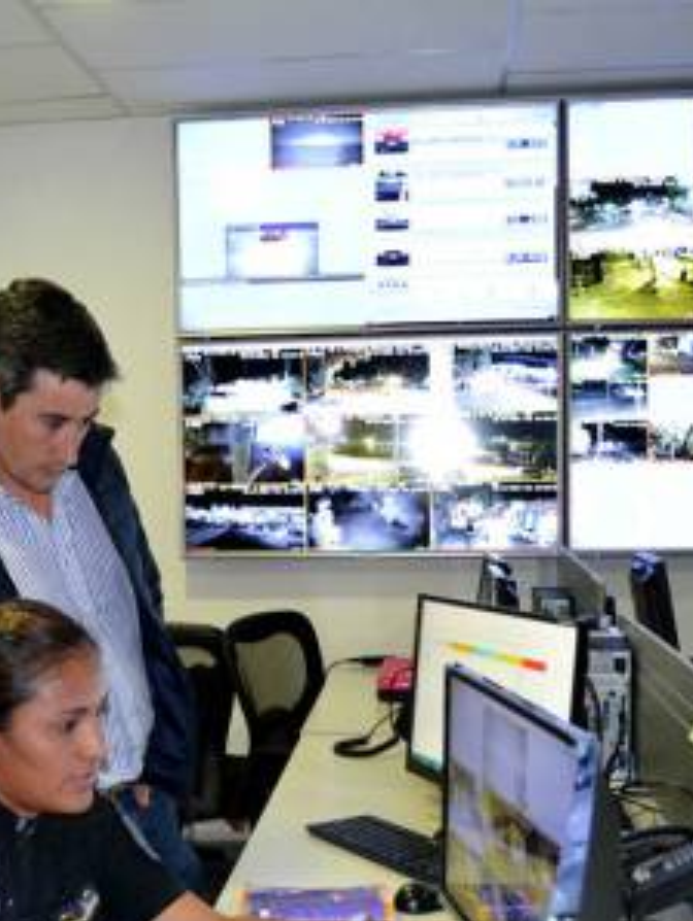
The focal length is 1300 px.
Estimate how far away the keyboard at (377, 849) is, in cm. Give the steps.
Endpoints: (308, 825), (442, 874)
Actual size ~ 25.2 cm
Apparent size = sqrt((442 - 308)**2 + (874 - 825)**2) = 143 px
Distance from the camera = focal length * actual size / apparent size = 1300 * 25.2 / 143 = 229.1 cm
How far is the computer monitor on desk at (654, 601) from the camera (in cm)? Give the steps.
Endpoints: (657, 553), (672, 647)
Actual size ~ 22.1 cm
Apparent size = sqrt((672 - 657)**2 + (647 - 553)**2) = 95 px
Distance from the camera = focal length * actual size / apparent size = 1300 * 22.1 / 95 = 302.4 cm
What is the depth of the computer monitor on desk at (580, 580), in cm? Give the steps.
Endpoints: (565, 548), (615, 620)
Actual size ~ 22.0 cm
Apparent size = sqrt((615 - 565)**2 + (620 - 548)**2) = 88 px
Distance from the camera = focal length * actual size / apparent size = 1300 * 22.0 / 88 = 325.0 cm
